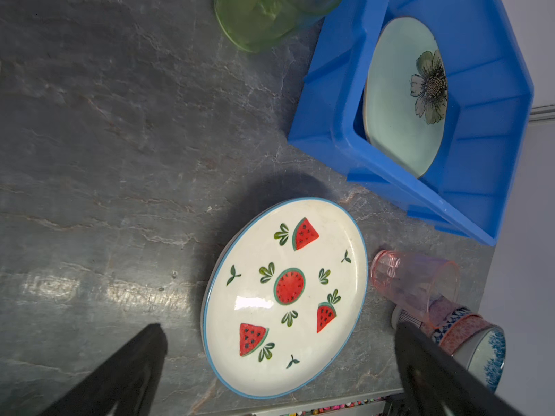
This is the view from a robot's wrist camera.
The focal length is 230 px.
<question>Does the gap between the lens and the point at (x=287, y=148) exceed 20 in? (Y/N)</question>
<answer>N</answer>
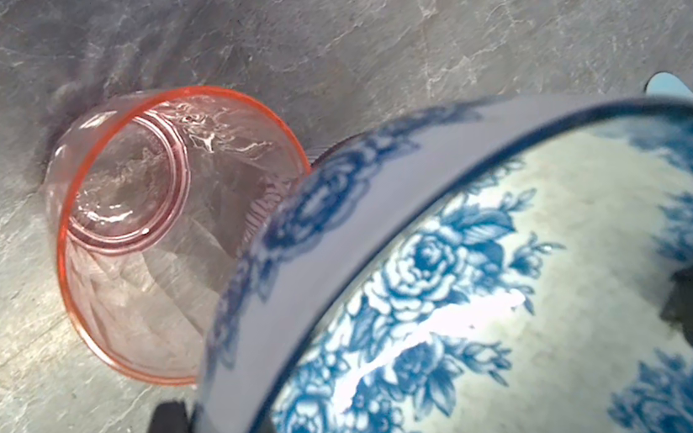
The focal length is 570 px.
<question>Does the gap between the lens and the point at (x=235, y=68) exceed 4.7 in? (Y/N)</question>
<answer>Y</answer>
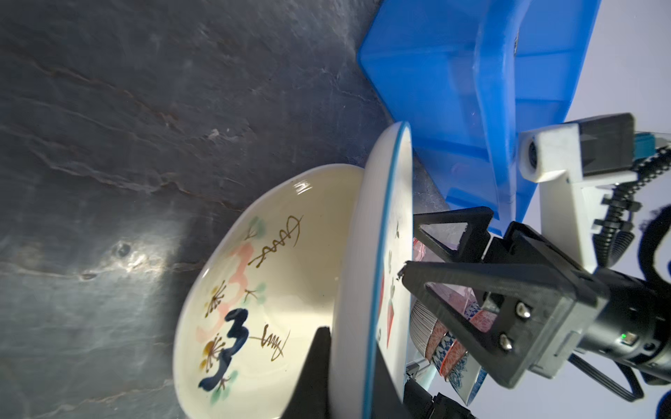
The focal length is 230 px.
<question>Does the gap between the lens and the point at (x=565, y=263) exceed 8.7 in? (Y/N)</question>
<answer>N</answer>
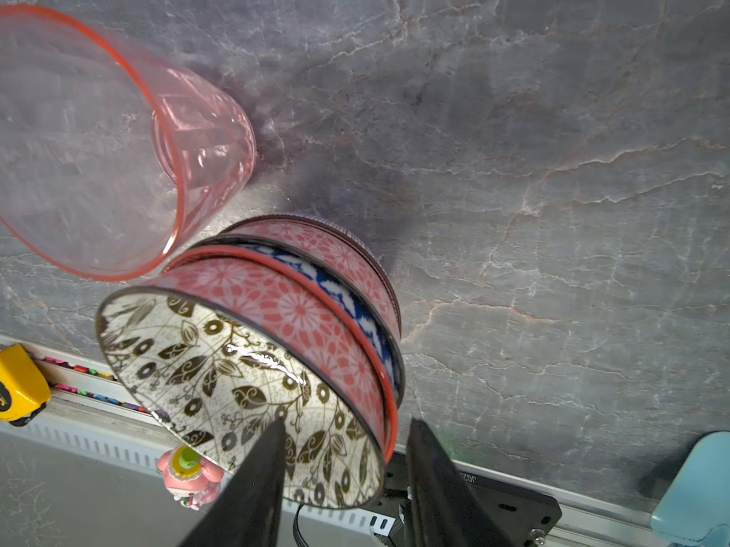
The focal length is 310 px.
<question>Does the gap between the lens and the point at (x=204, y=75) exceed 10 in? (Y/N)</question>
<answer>N</answer>
